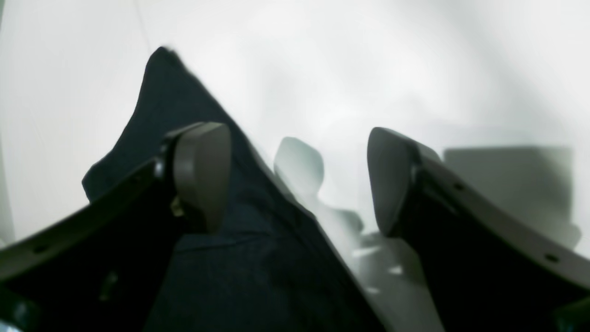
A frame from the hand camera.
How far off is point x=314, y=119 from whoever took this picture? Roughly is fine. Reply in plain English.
The camera is 15 cm from point x=314, y=119.

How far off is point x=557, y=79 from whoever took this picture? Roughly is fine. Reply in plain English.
The camera is 10 cm from point x=557, y=79.

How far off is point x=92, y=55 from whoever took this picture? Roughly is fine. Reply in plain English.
The camera is 24 cm from point x=92, y=55.

